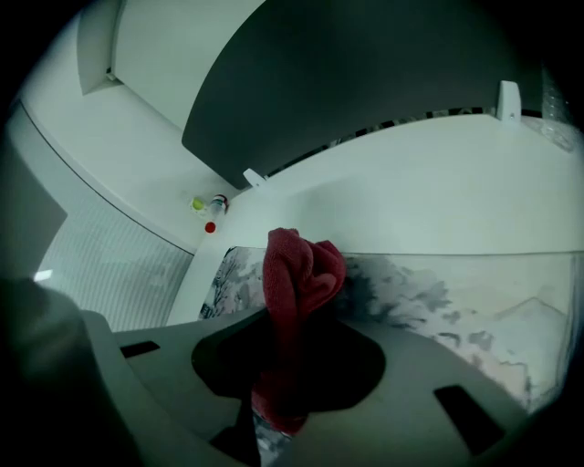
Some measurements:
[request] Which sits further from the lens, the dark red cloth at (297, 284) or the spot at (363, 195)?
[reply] the spot at (363, 195)
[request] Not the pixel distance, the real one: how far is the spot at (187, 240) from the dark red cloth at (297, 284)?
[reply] 61.0 centimetres
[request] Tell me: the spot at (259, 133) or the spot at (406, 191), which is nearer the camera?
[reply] the spot at (406, 191)
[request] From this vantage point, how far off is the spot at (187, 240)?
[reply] 51.0 centimetres
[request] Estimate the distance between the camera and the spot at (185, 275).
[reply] 46.1 centimetres
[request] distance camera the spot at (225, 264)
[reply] 25.6 centimetres
